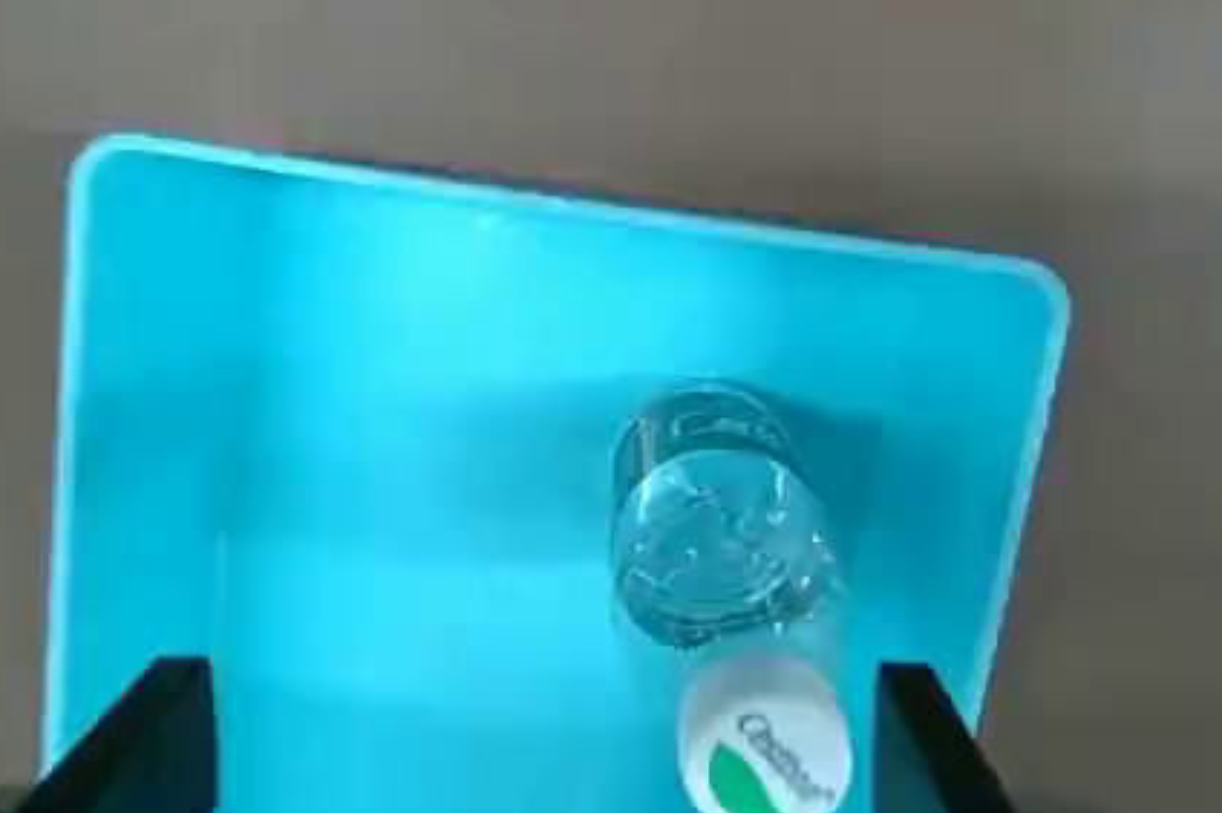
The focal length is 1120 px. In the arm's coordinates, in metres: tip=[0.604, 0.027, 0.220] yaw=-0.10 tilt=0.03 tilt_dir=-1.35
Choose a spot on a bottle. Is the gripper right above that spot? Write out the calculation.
Bottle: pixel (721, 557)
Where the gripper would land: (589, 364)
Error right in the image ≈ 0.035 m
Error up in the image ≈ -0.028 m
Image right, in the arm's axes = (cos(yaw), sin(yaw)) = (cos(-0.10), sin(-0.10)) = (0.995, -0.100)
Image up, in the arm's axes = (-sin(yaw), cos(yaw)) = (0.100, 0.995)
Move = error right × image right + error up × image up = 0.035 × (0.995, -0.100) + (-0.028) × (0.100, 0.995) = (0.032, -0.031) m
Target = tip + move = (0.604, 0.027) + (0.032, -0.031) = (0.636, -0.004) m
Length of the move = √(0.032² + (-0.031)²) = 0.045 m
Lined up (within 0.02 m)? 0.045 ≥ 0.02, so no
